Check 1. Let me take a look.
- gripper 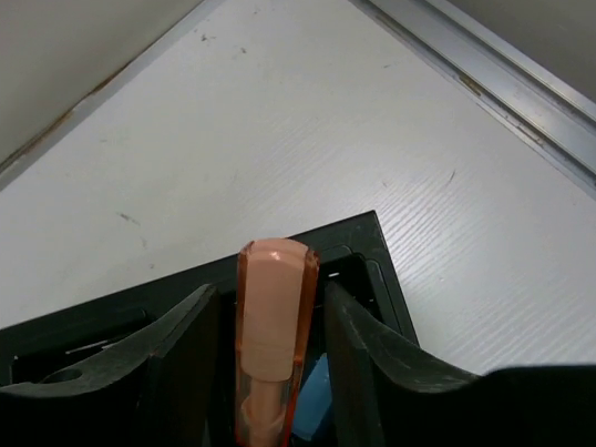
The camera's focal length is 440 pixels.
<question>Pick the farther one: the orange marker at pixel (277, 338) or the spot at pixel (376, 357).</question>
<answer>Of the two, the orange marker at pixel (277, 338) and the spot at pixel (376, 357), the farther is the orange marker at pixel (277, 338).</answer>
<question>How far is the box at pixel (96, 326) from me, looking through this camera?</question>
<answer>The distance between the camera and the box at pixel (96, 326) comes out to 18.6 cm.</answer>
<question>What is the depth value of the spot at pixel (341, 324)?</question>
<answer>The z-distance from the camera to the spot at pixel (341, 324) is 10.8 cm.</answer>
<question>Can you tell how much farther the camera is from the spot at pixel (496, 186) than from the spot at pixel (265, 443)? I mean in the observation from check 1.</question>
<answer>The front-to-back separation from the spot at pixel (265, 443) back to the spot at pixel (496, 186) is 14.4 cm.</answer>
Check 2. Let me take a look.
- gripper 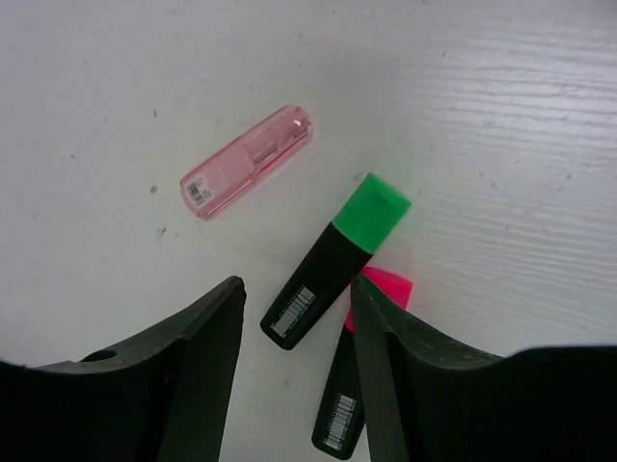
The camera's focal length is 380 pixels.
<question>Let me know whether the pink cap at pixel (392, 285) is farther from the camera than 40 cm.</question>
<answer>No</answer>
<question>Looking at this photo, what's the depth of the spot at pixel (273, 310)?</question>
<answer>The scene depth at the spot at pixel (273, 310) is 20.5 cm.</answer>
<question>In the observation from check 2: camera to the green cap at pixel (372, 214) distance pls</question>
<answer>The green cap at pixel (372, 214) lies at roughly 17.9 cm from the camera.</answer>
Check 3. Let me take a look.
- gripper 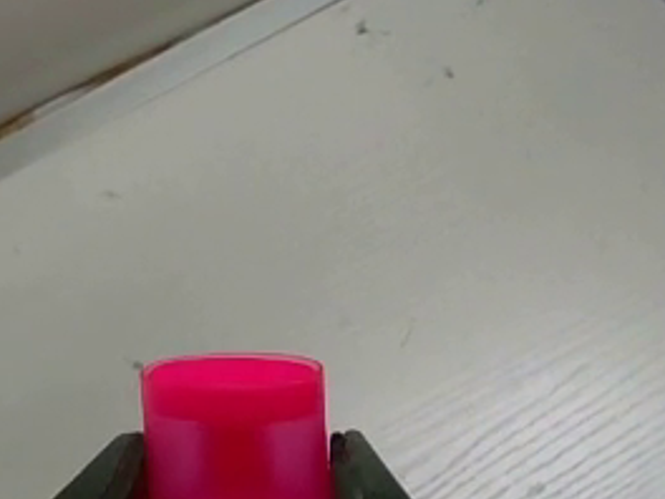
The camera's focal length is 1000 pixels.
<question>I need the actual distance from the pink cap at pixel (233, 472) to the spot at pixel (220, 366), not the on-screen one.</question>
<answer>A string stretched from the pink cap at pixel (233, 472) to the spot at pixel (220, 366) would measure 1.7 cm.</answer>
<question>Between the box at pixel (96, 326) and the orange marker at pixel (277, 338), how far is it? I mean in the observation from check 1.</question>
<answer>A straight line from the orange marker at pixel (277, 338) to the box at pixel (96, 326) would be 9.2 cm long.</answer>
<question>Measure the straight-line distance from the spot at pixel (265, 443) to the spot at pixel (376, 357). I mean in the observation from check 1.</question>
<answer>The vector from the spot at pixel (265, 443) to the spot at pixel (376, 357) has a length of 8.7 cm.</answer>
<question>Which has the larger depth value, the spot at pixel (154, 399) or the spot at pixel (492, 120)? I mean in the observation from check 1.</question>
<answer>Comparing how far the spot at pixel (154, 399) and the spot at pixel (492, 120) are from the camera, the farther is the spot at pixel (492, 120).</answer>
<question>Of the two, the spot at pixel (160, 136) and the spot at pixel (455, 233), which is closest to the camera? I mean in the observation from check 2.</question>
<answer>Of the spot at pixel (160, 136) and the spot at pixel (455, 233), the shallower in depth is the spot at pixel (455, 233).</answer>
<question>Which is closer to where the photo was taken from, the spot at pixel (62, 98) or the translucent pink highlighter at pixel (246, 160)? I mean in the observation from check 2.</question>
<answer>Looking at the spot at pixel (62, 98) and the translucent pink highlighter at pixel (246, 160), the camera sits closer to the translucent pink highlighter at pixel (246, 160).</answer>
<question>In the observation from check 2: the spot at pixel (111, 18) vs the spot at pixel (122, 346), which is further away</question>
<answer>Of the two, the spot at pixel (111, 18) and the spot at pixel (122, 346), the farther is the spot at pixel (111, 18).</answer>
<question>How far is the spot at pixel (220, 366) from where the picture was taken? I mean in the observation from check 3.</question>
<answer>The camera is separated from the spot at pixel (220, 366) by 14.2 cm.</answer>
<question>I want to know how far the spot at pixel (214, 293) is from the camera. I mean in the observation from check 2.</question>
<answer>The distance between the lens and the spot at pixel (214, 293) is 12.1 cm.</answer>
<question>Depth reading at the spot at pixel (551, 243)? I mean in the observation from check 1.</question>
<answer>Looking through the camera, the spot at pixel (551, 243) is about 27.4 cm away.</answer>
